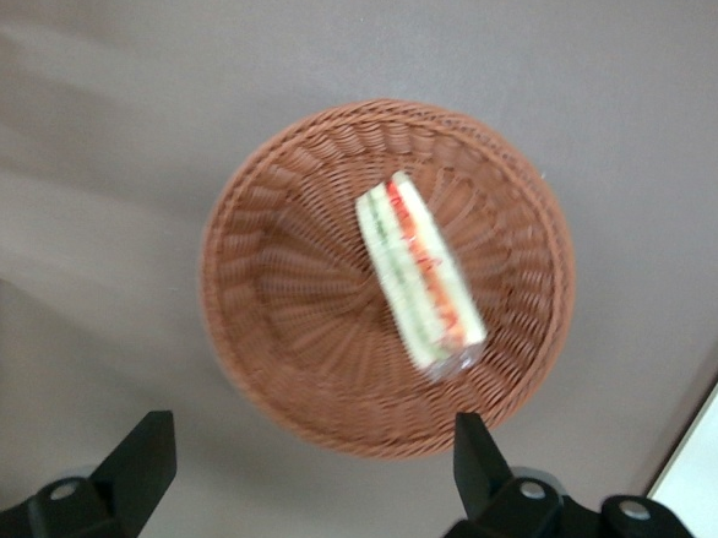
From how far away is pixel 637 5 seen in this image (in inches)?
14.33

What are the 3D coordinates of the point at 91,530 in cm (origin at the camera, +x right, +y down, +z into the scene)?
(-4.9, 4.8, 8.6)

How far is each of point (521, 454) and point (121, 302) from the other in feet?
1.352

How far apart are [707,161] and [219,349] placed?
430 mm

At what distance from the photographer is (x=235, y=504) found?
1.633ft

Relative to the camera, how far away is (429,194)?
39.2cm

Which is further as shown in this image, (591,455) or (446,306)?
(591,455)

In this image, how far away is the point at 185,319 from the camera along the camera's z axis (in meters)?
0.448

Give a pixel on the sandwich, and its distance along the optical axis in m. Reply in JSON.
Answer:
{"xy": [417, 272], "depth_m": 0.325}

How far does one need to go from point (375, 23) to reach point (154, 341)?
34.8 centimetres

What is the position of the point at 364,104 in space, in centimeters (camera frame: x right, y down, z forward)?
(0.4, -11.7, 33.7)

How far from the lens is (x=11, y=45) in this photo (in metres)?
0.394

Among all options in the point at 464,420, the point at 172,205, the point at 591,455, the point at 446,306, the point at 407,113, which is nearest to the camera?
the point at 464,420

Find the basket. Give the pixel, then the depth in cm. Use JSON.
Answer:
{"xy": [278, 321], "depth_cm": 42.8}

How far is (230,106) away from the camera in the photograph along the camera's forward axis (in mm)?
397

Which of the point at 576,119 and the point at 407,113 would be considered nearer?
the point at 407,113

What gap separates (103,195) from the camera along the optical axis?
0.422m

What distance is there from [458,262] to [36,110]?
1.275ft

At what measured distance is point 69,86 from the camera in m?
0.400
